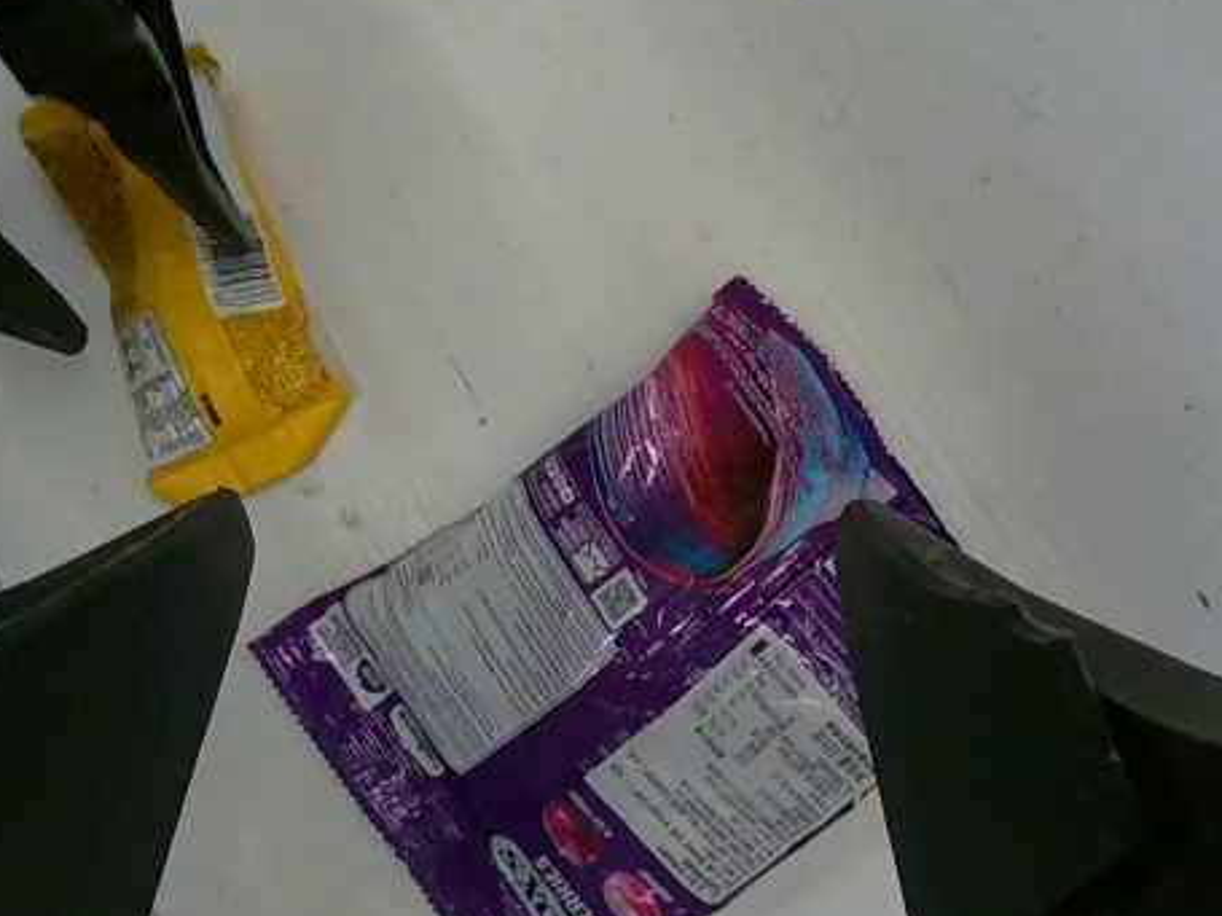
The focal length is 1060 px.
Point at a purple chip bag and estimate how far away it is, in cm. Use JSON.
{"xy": [586, 702], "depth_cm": 26.2}
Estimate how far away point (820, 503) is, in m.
0.272
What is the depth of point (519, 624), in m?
0.268
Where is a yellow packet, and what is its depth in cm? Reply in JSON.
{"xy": [235, 390], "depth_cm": 30.1}
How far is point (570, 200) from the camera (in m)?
0.312
